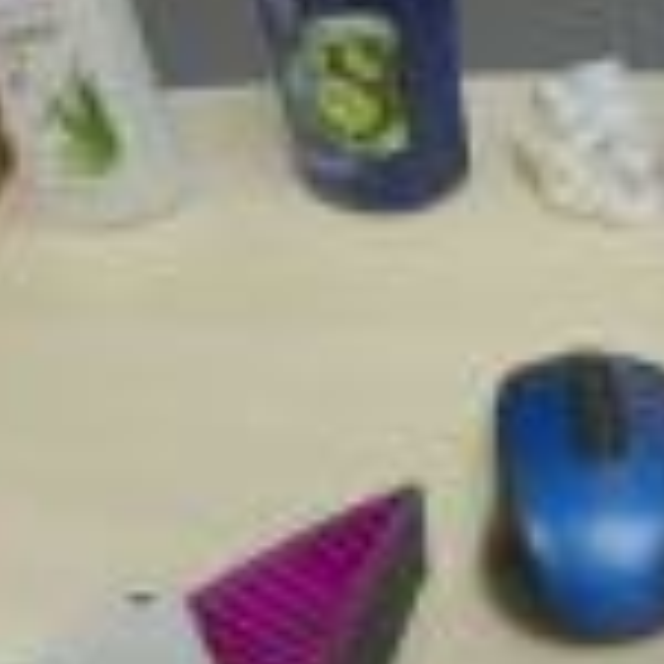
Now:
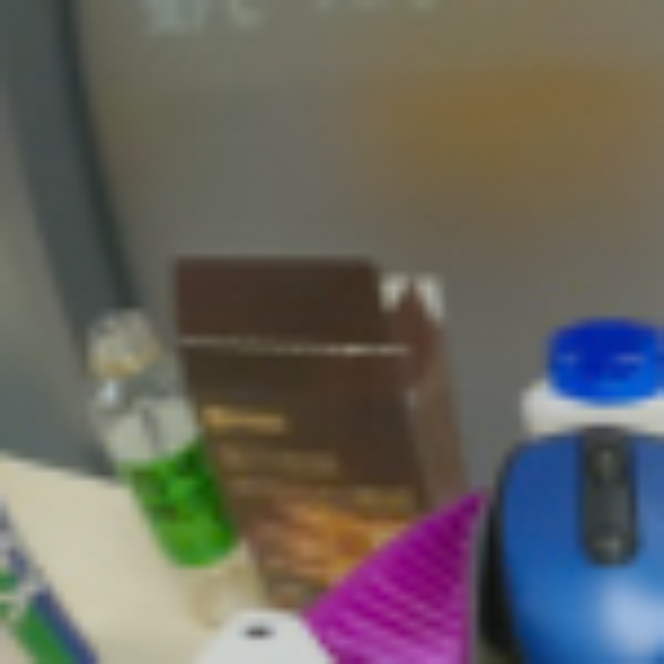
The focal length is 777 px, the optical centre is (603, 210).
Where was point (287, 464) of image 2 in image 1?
out of view
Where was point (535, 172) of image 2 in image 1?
out of view
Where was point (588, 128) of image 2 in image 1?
out of view
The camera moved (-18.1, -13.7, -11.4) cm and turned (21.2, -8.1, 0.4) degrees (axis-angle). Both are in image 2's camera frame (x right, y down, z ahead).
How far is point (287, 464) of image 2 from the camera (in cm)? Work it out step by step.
In image 1: out of view, so can't triangulate
Depth by eye ~ 33.7 cm
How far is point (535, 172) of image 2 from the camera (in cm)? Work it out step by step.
In image 1: out of view, so can't triangulate
Depth by eye ~ 51.4 cm
